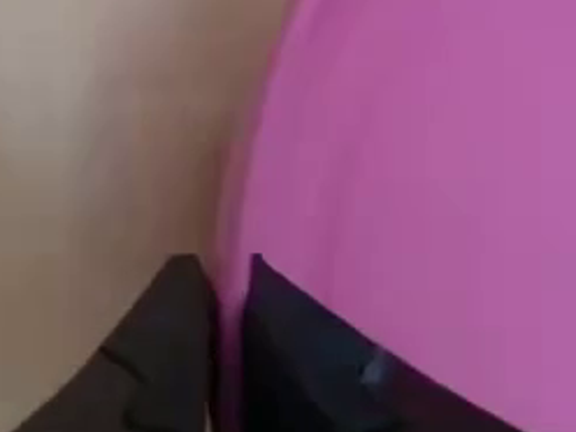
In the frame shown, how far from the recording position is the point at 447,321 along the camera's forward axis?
14.5 centimetres

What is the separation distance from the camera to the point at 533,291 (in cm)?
15.7

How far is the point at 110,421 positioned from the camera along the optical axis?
61mm

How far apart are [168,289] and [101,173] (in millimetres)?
47

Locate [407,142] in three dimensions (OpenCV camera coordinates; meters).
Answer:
(0.020, -0.013, 0.137)

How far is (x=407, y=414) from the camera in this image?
0.07 meters

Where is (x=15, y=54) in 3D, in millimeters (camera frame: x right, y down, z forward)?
(-47, -28, 123)

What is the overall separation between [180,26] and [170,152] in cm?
2.3

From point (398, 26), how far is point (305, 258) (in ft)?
0.14

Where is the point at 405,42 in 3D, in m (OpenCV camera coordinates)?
(0.019, -0.030, 0.133)

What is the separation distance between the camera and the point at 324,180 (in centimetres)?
12.5

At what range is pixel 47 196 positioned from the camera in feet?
0.42

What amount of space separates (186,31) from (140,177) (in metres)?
0.03

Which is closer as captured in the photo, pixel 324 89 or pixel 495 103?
pixel 324 89

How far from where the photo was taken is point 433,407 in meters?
0.07

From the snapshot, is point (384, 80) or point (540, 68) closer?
point (384, 80)

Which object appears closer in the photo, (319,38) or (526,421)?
(319,38)

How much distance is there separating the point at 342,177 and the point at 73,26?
53 millimetres

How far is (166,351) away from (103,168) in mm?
64

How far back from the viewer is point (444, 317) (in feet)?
0.48

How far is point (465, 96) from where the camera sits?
143 millimetres
